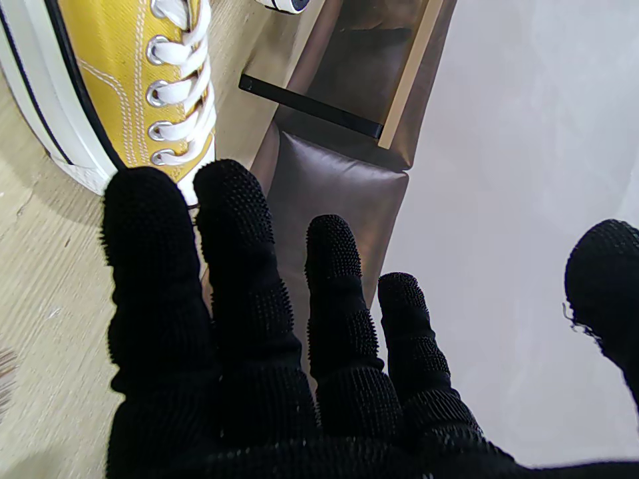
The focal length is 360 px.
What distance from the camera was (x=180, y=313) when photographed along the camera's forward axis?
7.4cm

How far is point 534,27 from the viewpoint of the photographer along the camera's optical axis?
618mm

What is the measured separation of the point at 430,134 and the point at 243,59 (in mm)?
323

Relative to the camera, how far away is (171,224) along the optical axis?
0.076 m

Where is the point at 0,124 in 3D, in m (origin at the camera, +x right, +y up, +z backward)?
(-0.125, 0.045, -0.147)

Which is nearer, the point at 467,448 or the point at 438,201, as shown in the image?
the point at 467,448

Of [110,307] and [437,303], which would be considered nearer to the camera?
[110,307]

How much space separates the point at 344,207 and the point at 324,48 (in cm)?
27.2

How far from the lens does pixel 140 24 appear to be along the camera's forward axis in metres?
0.133

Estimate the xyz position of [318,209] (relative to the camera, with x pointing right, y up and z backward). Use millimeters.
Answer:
(0, 43, -525)

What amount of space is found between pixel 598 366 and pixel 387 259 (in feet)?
1.094

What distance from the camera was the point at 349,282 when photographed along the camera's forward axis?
0.106 meters

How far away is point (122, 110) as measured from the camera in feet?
0.502

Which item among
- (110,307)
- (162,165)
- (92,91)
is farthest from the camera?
(110,307)

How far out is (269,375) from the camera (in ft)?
0.252

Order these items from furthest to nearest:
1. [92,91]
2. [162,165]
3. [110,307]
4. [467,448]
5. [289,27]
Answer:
[289,27] → [110,307] → [162,165] → [92,91] → [467,448]

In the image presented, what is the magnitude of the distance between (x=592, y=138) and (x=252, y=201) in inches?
27.39

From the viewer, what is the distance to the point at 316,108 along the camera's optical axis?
37.3 centimetres

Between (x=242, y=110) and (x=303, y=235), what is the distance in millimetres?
184

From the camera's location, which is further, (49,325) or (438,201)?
(438,201)

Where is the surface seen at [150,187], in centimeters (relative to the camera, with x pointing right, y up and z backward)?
(-3.4, 1.1, -7.5)

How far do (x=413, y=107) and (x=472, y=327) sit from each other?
13.65 inches

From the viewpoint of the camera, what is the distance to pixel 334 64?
0.582 metres
